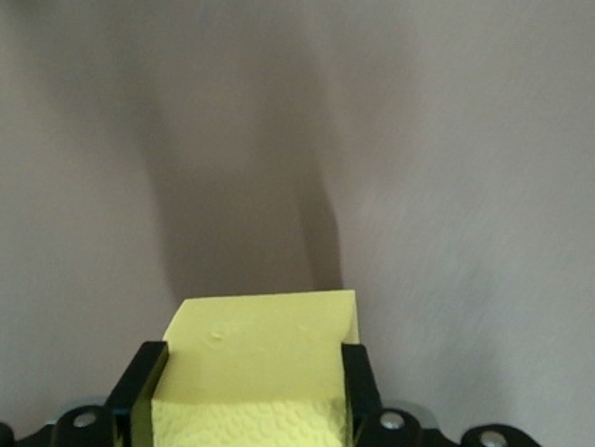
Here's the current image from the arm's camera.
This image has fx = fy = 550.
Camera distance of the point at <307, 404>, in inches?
About 5.2in.

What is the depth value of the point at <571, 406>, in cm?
Looks like 23.0cm.

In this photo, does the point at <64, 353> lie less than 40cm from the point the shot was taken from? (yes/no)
yes

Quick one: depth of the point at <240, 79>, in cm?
I'd say 19.8cm.

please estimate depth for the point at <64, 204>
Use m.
Estimated at 0.224m.

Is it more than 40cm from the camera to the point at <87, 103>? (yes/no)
no

